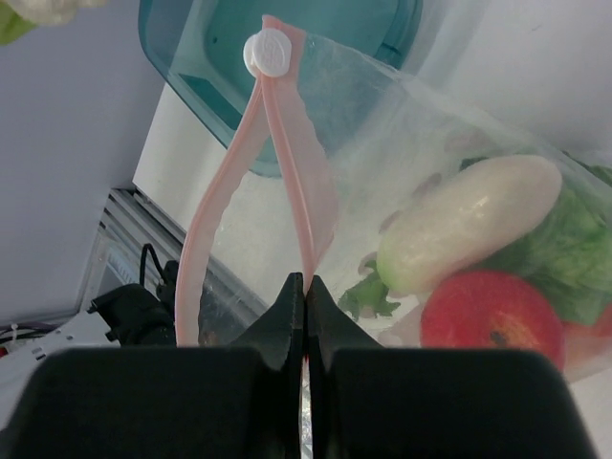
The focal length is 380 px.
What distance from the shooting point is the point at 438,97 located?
37.1cm

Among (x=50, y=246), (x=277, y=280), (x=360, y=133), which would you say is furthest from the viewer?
(x=50, y=246)

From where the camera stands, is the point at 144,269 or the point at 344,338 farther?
the point at 144,269

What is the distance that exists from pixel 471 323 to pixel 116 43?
60.8 centimetres

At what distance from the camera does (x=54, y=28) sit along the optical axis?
0.490 meters

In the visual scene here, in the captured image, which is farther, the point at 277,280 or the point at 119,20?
the point at 119,20

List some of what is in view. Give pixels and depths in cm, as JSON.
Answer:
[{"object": "red tomato", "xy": [491, 321], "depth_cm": 23.4}]

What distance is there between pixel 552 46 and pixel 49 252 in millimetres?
780

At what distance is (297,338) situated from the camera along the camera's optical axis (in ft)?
0.288

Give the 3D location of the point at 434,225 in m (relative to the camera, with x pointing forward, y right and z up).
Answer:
(0.255, 0.085, 0.006)

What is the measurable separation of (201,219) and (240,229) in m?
0.341

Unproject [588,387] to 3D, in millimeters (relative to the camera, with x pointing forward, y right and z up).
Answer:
(310, 234, -129)

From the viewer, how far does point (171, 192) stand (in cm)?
59.3

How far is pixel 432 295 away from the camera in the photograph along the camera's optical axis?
255 millimetres

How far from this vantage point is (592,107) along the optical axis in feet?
0.998

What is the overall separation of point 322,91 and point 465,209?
0.241m

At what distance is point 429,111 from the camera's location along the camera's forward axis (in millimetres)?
378

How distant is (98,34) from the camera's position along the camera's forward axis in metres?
0.532
